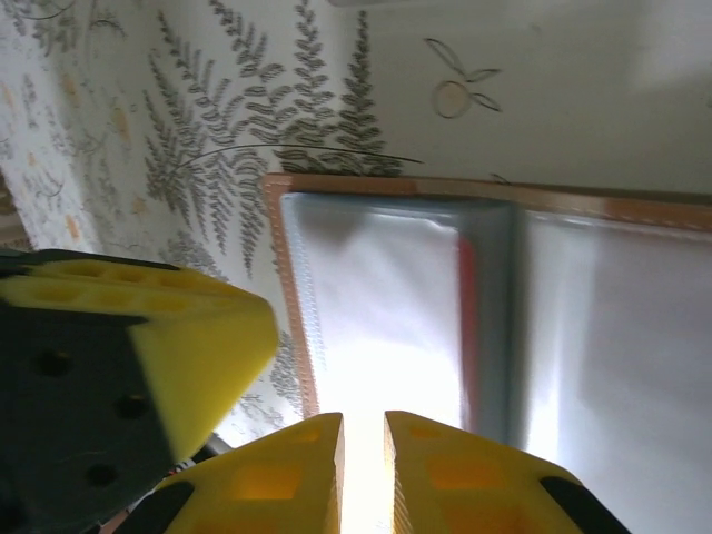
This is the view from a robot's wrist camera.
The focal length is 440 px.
Input: Is pixel 26,244 nearer to the camera than pixel 96,204, or the other way round? Format: JSON
Output: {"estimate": "pixel 96,204"}
Input: Which would the camera see as farther away: pixel 174,353 or pixel 119,149? Format: JSON
Output: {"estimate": "pixel 119,149"}
Input: Depth reading at pixel 86,486? Measure in millimetres. Format: JSON
Output: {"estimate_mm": 94}
Input: how far away is pixel 415,255 from the camera in this shot
Measure in millimetres. Format: JSON
Output: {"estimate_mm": 104}
Input: Pixel 540,396: more than 300 millimeters from the lens or not? Format: JSON
Output: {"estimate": false}
